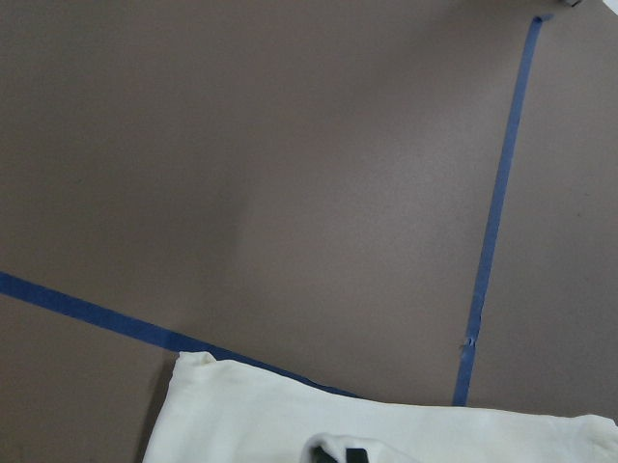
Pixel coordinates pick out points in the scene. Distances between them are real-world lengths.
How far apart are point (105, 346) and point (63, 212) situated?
7.7 cm

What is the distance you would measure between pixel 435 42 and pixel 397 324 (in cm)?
21.9

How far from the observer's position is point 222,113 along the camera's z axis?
0.937 ft

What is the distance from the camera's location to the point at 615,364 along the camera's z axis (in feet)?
1.095

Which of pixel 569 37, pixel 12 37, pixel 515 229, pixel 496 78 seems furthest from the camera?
pixel 569 37

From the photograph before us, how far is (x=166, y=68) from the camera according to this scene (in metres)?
0.282

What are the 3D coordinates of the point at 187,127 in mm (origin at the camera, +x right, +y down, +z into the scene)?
(-75, -66, 277)

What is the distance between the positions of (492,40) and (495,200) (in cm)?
13.7

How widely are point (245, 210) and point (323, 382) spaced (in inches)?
4.47

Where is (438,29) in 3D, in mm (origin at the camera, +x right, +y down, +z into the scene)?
(102, -161, 352)

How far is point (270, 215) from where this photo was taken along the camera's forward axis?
0.920 ft

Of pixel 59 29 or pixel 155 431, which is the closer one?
pixel 155 431

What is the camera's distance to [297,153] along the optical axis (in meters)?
0.295

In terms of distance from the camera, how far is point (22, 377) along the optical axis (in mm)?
224

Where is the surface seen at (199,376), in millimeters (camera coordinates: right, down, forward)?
(-59, 77, 242)

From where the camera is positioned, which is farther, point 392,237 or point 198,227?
point 392,237

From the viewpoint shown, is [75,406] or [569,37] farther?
[569,37]

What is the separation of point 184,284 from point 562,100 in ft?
1.110

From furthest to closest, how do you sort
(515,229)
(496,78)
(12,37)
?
(496,78) > (515,229) > (12,37)

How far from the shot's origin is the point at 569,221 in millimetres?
350

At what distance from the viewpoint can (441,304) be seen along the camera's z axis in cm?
30.2

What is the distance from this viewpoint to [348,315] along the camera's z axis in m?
0.280

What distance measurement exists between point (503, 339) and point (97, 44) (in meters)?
0.326
